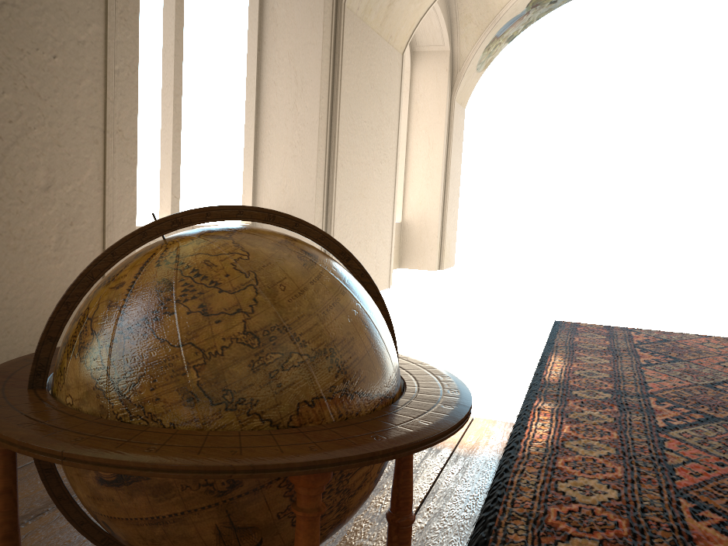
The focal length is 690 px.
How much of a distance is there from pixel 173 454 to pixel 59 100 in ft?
13.3

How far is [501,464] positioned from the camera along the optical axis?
3937mm

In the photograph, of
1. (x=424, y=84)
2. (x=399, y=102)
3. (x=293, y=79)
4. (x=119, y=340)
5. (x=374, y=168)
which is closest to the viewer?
(x=119, y=340)

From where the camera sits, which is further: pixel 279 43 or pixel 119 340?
pixel 279 43

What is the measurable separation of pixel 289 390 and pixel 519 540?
202 cm

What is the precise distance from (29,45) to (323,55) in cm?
521

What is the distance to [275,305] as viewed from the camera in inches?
59.9

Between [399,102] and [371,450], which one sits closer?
[371,450]

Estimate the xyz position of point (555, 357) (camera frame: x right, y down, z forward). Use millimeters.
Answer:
(1972, 869, 7098)

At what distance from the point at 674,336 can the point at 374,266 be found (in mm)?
4887

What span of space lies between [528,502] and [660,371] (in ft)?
12.7

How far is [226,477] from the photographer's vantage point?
1234mm

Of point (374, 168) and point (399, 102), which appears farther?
point (399, 102)

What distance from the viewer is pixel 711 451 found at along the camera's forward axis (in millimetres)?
4389

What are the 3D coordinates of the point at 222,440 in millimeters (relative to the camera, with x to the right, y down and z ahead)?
(-279, 330, 1343)

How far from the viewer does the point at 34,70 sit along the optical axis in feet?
14.5

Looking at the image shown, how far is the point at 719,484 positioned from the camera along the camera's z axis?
12.5 feet

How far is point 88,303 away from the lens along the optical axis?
64.4 inches

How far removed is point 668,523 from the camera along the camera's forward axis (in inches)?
129

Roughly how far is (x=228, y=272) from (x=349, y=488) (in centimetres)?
57

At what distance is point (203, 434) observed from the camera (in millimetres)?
1373

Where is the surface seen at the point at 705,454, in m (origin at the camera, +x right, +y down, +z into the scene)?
(2.15, 1.14, 4.33)

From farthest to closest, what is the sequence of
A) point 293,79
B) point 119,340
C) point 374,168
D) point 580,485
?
point 374,168 > point 293,79 > point 580,485 > point 119,340
